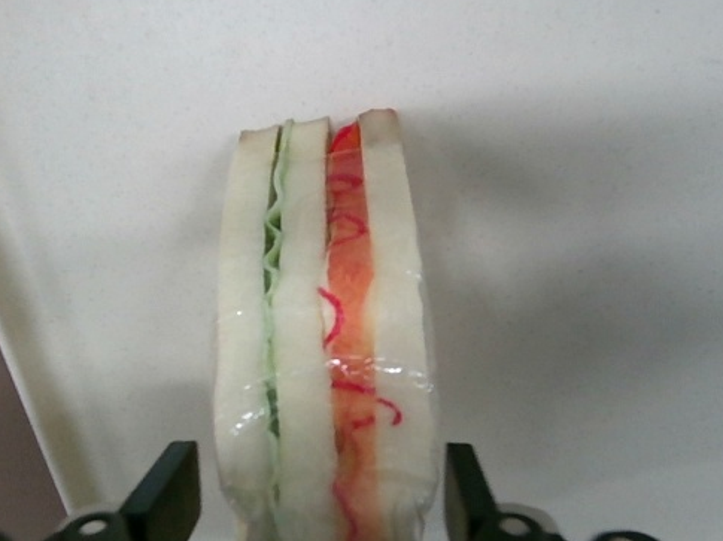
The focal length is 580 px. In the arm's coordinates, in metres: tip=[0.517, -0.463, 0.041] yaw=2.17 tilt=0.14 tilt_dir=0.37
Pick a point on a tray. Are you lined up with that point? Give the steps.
Tray: pixel (613, 84)
Spot straight below the gripper: (324, 462)
Error right in the image ~ 0.084 m
Error up in the image ~ 0.103 m
Image right, in the arm's axes = (cos(yaw), sin(yaw)) = (cos(2.17), sin(2.17)) = (-0.564, 0.826)
Image up, in the arm's axes = (-sin(yaw), cos(yaw)) = (-0.826, -0.564)
Move = error right * image right + error up * image up = 0.084 * (-0.564, 0.826) + 0.103 * (-0.826, -0.564) = (-0.132, 0.011) m
Target = tip + move = (0.517, -0.463) + (-0.132, 0.011) = (0.385, -0.452) m
Length of the move = sqrt((-0.132)**2 + 0.011**2) = 0.132 m
Lined up (within 0.02 m)? 0.132 >= 0.02, so no
